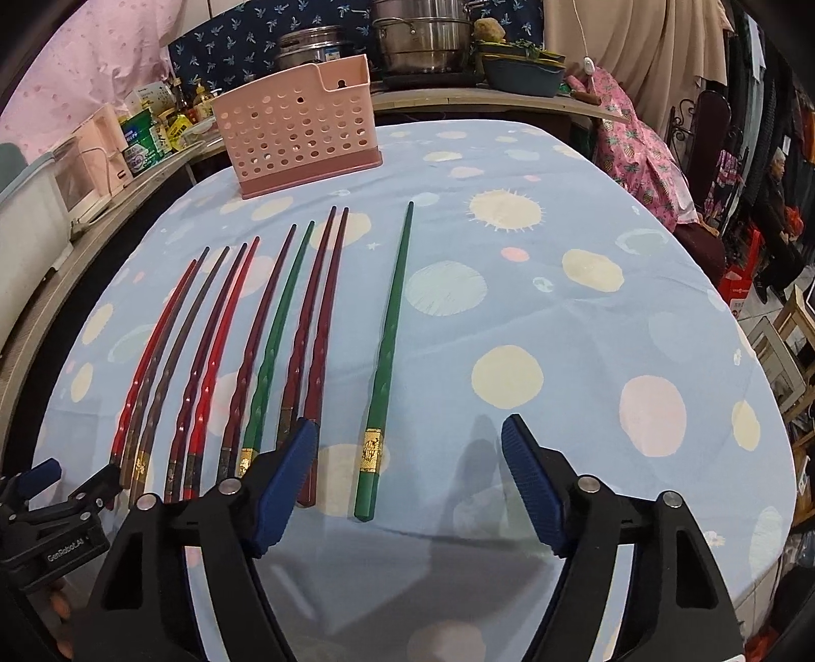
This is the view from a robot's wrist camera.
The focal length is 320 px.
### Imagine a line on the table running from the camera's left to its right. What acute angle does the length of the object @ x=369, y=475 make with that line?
83 deg

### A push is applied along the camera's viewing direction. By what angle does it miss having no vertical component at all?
50 deg

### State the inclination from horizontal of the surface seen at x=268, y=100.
90 deg

